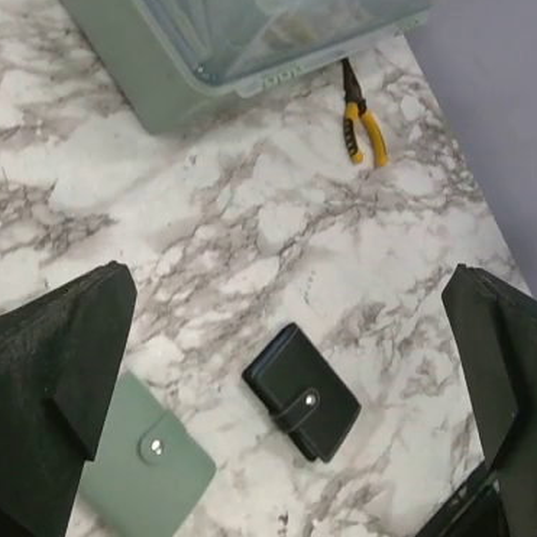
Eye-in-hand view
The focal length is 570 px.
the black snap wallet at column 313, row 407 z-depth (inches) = 19.6
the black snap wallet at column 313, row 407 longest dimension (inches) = 4.3
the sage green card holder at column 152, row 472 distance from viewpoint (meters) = 0.401
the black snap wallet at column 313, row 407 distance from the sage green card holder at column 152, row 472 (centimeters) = 15.0
